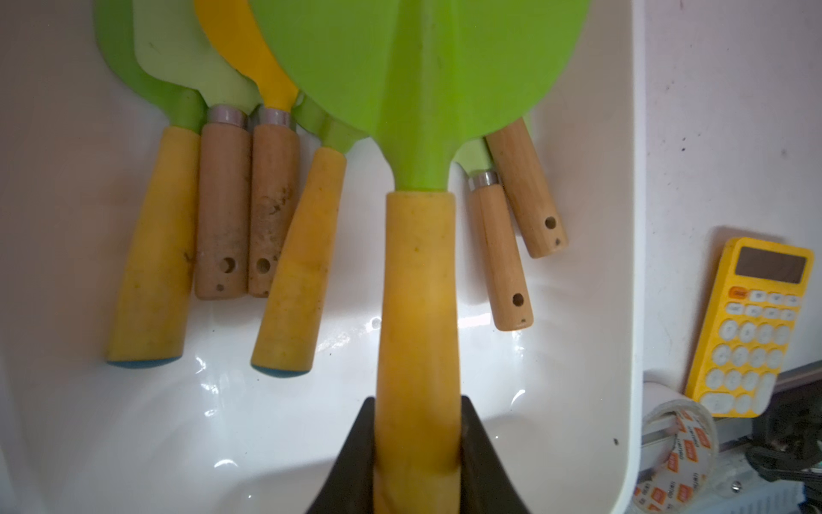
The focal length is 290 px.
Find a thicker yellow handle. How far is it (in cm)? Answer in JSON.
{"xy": [155, 290], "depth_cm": 12.2}
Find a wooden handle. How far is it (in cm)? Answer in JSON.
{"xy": [518, 165], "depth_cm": 16.0}
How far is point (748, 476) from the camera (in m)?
0.25
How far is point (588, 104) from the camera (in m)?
0.14
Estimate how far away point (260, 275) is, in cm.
13.8
